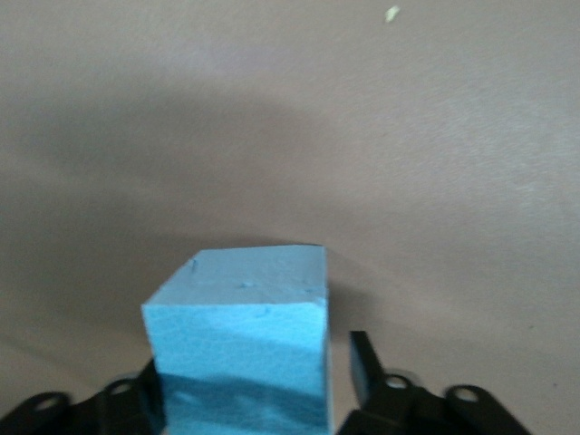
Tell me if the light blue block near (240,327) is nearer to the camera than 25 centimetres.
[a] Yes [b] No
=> a
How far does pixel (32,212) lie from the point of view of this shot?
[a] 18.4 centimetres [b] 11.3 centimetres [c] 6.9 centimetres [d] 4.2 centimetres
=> a
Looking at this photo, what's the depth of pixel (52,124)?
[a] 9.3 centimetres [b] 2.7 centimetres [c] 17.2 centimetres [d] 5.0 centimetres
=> c
